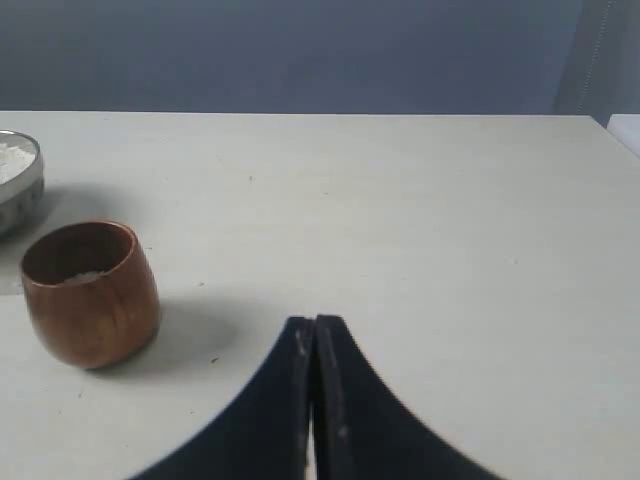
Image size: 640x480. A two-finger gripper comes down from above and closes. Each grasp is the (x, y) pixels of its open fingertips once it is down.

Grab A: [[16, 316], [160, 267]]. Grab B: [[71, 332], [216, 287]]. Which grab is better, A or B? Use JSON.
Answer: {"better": "A", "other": "finger_hits_object"}

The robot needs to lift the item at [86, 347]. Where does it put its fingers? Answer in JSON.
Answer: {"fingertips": [[12, 317], [163, 265]]}

